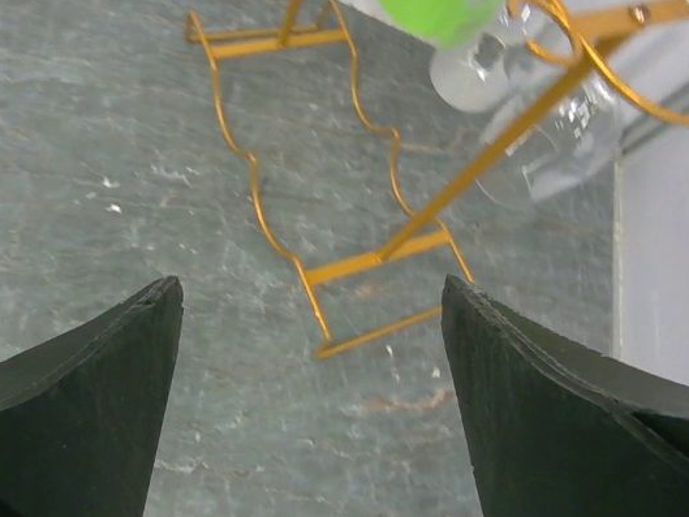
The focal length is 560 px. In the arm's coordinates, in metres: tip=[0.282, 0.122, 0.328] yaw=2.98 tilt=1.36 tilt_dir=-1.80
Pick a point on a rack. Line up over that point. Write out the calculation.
Rack: pixel (599, 29)
Spot straight below the gripper: (193, 428)
Error right in the image: about 0.117 m
Error up in the image: about 0.118 m
Image right, in the arm's axes = (cos(yaw), sin(yaw)) = (cos(2.98), sin(2.98)) = (-0.987, 0.161)
Image up, in the arm's axes = (-sin(yaw), cos(yaw)) = (-0.161, -0.987)
Move = error right * image right + error up * image up = 0.117 * (-0.987, 0.161) + 0.118 * (-0.161, -0.987) = (-0.134, -0.098) m
Target = tip + move = (0.282, 0.122) + (-0.134, -0.098) = (0.148, 0.024) m
Length of the move = sqrt((-0.134)^2 + (-0.098)^2) = 0.166 m
Lined up before the move (within 0.02 m)? 0.166 >= 0.02, so no
